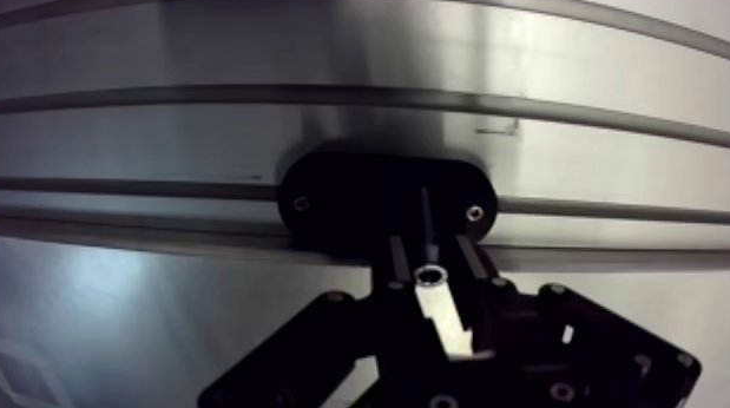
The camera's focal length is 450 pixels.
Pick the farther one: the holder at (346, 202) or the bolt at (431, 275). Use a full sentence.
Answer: Of the holder at (346, 202) and the bolt at (431, 275), the more distant from the viewpoint is the holder.
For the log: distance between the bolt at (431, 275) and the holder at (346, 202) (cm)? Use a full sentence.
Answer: The direct distance between the bolt at (431, 275) and the holder at (346, 202) works out to 5.4 cm.
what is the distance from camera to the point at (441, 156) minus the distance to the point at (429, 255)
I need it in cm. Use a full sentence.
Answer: Compared with the point at (429, 255), the point at (441, 156) is farther from the lens by 3.2 cm.
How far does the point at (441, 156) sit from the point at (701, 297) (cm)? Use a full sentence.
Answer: In the real scene, the point at (701, 297) and the point at (441, 156) are separated by 20.7 cm, point to point.
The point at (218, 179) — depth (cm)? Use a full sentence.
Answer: Looking through the camera, the point at (218, 179) is about 21.5 cm away.
